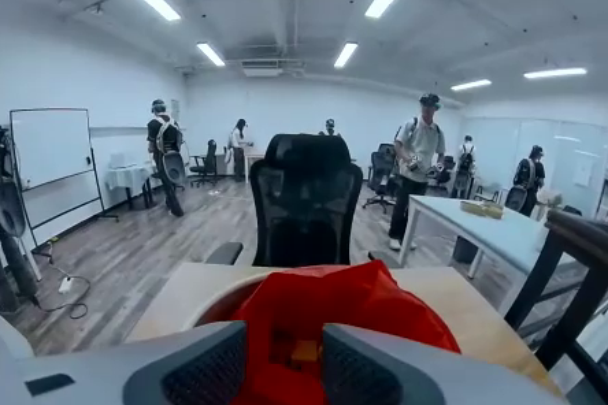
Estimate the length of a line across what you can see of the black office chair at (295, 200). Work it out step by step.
True size ~ 46.2 cm
Edges: (254, 200), (356, 200)
Size in pixels = 356 - 254 = 102 px
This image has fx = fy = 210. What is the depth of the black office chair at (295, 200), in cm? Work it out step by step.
Distance from the camera = focal length * true size / size in pixels = 210 * 46.2 / 102 = 95.1 cm
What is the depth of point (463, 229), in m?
0.881
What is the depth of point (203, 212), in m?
3.136
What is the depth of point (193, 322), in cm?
14.2
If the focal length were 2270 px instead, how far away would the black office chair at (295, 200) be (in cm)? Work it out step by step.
Distance from the camera = focal length * true size / size in pixels = 2270 * 46.2 / 102 = 1028.2 cm
